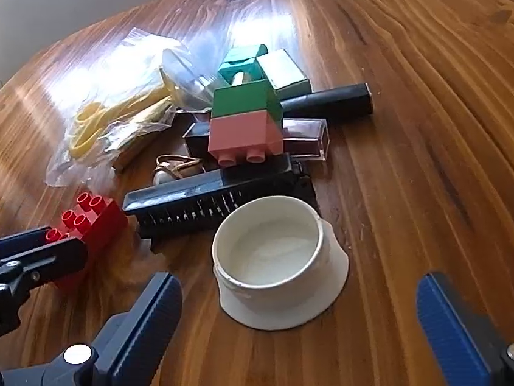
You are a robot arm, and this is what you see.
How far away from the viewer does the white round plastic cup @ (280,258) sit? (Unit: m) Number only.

0.164

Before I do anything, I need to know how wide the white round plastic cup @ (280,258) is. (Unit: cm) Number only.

5.7

